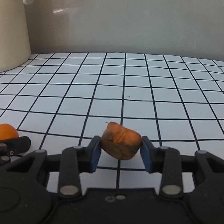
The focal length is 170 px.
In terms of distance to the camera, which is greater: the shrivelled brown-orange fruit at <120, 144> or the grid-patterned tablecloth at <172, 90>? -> the grid-patterned tablecloth
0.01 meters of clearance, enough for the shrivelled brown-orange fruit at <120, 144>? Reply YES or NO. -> NO
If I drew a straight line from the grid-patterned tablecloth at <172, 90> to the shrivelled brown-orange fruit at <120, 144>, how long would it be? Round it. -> 0.19 meters
